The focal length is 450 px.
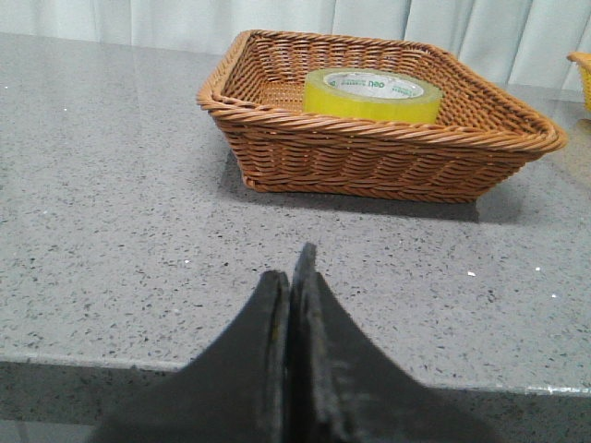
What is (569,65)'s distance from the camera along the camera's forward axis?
75.1cm

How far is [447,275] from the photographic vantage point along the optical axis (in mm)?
254

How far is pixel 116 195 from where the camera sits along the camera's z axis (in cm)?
29.8

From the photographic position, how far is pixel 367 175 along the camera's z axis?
302 millimetres

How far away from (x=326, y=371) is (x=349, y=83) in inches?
14.14

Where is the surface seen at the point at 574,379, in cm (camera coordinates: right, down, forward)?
(12.0, 7.7, 19.6)

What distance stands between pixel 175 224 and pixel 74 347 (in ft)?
0.33

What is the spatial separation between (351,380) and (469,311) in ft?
0.59

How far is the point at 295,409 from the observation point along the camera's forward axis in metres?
0.09

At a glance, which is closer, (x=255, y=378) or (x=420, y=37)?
(x=255, y=378)

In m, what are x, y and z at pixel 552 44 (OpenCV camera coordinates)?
(0.412, -0.251, 0.733)

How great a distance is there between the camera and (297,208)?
30.5cm

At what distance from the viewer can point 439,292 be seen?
0.24 metres

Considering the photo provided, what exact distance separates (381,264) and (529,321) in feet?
0.25

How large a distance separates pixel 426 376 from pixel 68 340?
5.85 inches

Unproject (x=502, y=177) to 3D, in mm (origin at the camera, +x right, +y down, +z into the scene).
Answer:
(139, -16, 306)

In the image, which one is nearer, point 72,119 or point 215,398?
point 215,398

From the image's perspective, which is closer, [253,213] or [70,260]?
[70,260]

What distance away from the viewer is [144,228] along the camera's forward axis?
266 mm

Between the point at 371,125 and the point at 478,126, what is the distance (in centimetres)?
15.6

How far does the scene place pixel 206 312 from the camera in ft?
0.69

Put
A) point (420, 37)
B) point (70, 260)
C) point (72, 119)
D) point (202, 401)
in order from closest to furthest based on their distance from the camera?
1. point (202, 401)
2. point (70, 260)
3. point (72, 119)
4. point (420, 37)

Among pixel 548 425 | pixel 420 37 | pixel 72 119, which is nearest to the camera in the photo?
pixel 548 425
